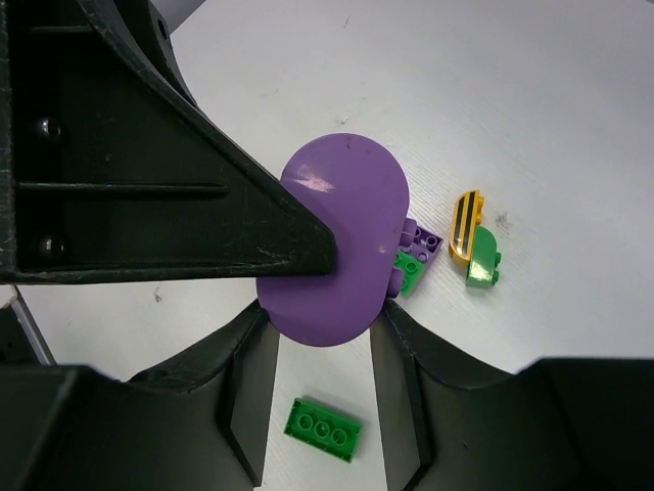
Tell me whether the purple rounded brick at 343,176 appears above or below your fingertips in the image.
Above
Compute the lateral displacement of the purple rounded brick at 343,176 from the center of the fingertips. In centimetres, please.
Right by 0.6 centimeters
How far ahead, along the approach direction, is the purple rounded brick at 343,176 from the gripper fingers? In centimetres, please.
0.8 centimeters
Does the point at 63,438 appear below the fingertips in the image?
Yes
